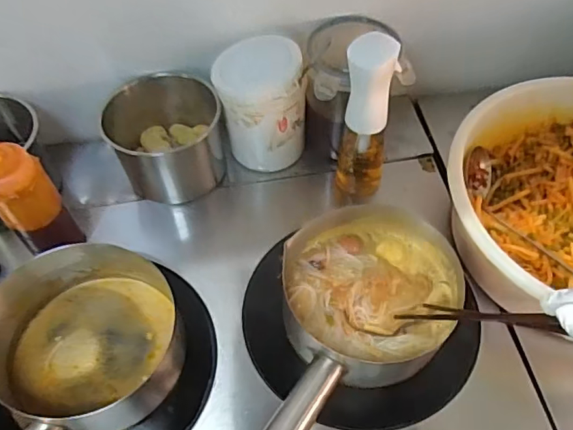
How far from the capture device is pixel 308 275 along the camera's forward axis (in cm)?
60.3

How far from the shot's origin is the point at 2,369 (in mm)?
558

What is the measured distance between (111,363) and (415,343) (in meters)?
0.348

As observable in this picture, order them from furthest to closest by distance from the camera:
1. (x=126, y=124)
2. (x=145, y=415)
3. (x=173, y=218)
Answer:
(x=173, y=218)
(x=126, y=124)
(x=145, y=415)

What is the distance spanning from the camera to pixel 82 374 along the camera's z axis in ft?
1.873

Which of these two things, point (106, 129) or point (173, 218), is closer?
point (106, 129)

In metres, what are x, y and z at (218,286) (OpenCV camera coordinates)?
(-0.108, 0.119, 0.825)

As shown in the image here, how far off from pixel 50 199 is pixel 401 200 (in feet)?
1.489

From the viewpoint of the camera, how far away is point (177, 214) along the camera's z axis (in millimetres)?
782

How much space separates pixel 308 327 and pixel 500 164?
367mm

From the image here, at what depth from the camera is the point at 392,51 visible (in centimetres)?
56.9

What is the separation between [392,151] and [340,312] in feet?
0.986

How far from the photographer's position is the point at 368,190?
735 millimetres

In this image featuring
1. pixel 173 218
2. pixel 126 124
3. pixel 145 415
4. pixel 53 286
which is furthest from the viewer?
pixel 173 218

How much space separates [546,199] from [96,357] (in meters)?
0.586

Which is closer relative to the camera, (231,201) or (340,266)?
(340,266)

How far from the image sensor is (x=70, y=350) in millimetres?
587

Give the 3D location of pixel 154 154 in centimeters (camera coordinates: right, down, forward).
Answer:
(-16.6, -7.4, 67.5)

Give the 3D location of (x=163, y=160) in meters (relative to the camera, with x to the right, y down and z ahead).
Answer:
(-0.159, -0.068, 0.688)

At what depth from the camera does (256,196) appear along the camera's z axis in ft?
2.733

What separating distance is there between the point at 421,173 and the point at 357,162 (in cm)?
11.7

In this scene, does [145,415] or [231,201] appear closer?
[145,415]

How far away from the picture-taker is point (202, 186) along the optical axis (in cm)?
73.1
